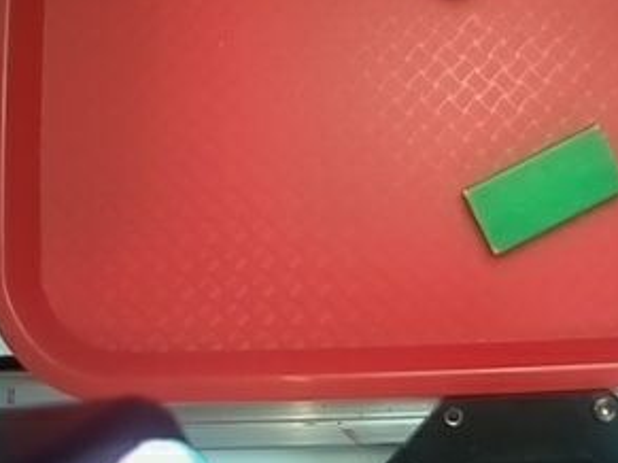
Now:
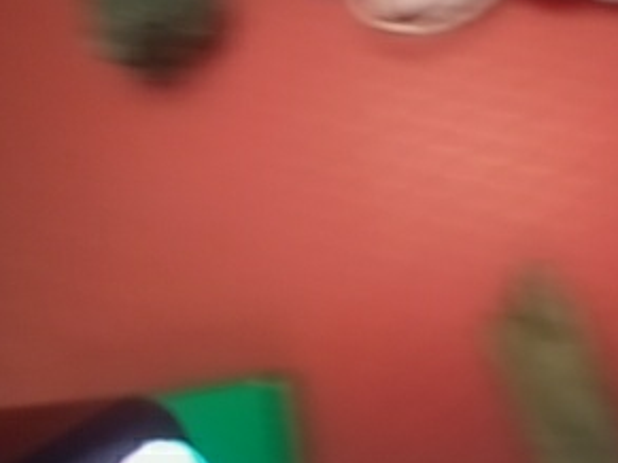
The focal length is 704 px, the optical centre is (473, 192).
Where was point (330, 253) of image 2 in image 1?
[588, 59]
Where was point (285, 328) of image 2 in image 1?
[577, 106]
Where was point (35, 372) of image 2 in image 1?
[439, 172]
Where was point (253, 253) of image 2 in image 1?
[545, 70]
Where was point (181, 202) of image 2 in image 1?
[495, 53]
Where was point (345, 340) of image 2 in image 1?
[612, 104]
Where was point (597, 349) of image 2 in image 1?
out of view
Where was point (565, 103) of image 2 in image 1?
out of view
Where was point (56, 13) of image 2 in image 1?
out of view
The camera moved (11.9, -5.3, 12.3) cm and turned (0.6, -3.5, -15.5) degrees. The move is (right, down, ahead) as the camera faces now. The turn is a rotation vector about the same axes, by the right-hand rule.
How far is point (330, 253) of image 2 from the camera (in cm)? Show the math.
In image 1: (588, 59)
Lens distortion: small
Corrected for the turn = (588, 59) rotated by (-0.6, 3.5, 15.5) degrees = (663, 107)
Shift in x = 663 - 330 = 333 px
Pixels from centre = 663 - 473 = 190 px
Depth = (focal length * move right - pixels from centre * move ahead) / shift = (704 * 11.9 - 190 * 12.3) / 333 = (8377.6 - 2337) / 333 = 6040.6 / 333 = 18.1 cm
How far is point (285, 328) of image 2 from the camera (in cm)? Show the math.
In image 1: (577, 106)
Lens distortion: small
Corrected for the turn = (577, 106) rotated by (-0.6, 3.5, 15.5) degrees = (639, 149)
Shift in x = 639 - 285 = 354 px
Pixels from centre = 639 - 473 = 166 px
Depth = (focal length * move right - pixels from centre * move ahead) / shift = (704 * 11.9 - 166 * 12.3) / 354 = (8377.6 - 2041.8) / 354 = 6335.8 / 354 = 17.9 cm
